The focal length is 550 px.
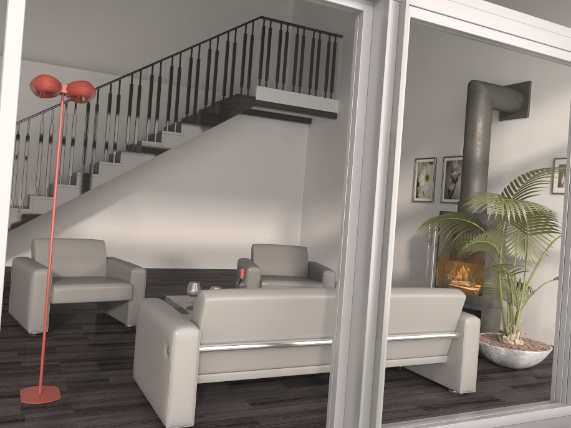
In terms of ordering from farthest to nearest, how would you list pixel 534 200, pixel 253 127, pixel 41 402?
1. pixel 253 127
2. pixel 534 200
3. pixel 41 402

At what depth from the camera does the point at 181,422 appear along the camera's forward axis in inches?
110

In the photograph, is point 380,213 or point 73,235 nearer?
point 380,213

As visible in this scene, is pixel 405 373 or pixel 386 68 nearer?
pixel 386 68

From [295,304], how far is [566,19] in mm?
4377

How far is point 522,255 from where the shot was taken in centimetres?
544

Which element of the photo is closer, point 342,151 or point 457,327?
point 457,327

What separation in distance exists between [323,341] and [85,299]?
2.28 m

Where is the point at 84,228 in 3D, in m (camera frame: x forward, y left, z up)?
(8.48, 3.07, -0.22)

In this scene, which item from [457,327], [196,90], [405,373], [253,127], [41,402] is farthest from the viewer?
[253,127]

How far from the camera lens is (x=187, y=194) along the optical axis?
9.18 metres

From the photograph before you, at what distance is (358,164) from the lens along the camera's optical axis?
107 inches

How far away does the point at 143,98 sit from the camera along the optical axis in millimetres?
8775

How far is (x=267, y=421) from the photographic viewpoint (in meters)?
3.03

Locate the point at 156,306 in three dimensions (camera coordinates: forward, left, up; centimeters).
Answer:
(321, 75, -54)

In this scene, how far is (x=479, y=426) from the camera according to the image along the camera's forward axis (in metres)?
3.06

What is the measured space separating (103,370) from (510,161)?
15.1 feet

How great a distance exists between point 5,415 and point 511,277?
364 centimetres

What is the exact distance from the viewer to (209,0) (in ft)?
33.5

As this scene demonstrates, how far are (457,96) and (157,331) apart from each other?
513cm

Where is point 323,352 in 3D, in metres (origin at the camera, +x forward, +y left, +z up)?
(3.28, -0.22, -0.82)

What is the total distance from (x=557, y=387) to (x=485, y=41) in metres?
2.19

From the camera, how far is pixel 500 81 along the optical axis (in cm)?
615
